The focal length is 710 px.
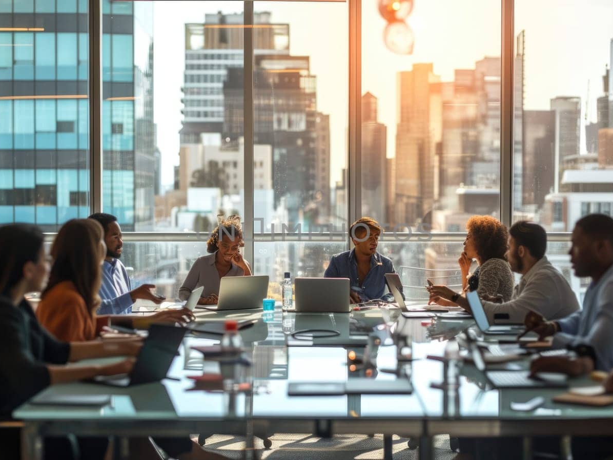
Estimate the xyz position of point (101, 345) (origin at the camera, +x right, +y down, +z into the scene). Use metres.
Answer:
(-0.76, 0.43, 2.63)

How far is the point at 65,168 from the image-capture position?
5.33m

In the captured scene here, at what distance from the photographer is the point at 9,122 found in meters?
5.27

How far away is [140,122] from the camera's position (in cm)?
540

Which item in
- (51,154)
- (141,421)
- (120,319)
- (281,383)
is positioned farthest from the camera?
(51,154)

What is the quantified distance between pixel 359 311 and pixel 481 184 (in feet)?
6.01

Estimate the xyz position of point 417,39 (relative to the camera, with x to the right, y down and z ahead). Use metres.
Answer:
(0.85, -1.46, 5.42)

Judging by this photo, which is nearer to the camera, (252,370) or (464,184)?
(252,370)

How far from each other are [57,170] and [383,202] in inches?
97.5

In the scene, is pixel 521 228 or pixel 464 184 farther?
pixel 464 184

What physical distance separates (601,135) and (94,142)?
384cm

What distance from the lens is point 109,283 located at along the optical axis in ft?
13.6

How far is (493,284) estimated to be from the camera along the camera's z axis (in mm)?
4023

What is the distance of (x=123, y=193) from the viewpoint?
542 centimetres

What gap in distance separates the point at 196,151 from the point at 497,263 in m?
2.53

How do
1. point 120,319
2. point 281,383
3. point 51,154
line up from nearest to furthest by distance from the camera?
point 281,383, point 120,319, point 51,154

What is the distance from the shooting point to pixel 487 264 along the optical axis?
164 inches

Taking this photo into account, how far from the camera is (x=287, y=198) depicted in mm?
5415

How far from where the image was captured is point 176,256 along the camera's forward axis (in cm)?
547

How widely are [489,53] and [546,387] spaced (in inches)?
149

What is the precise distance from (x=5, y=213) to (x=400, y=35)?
3270mm

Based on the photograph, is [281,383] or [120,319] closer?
[281,383]

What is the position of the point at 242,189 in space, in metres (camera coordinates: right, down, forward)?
(-0.49, -0.31, 5.43)
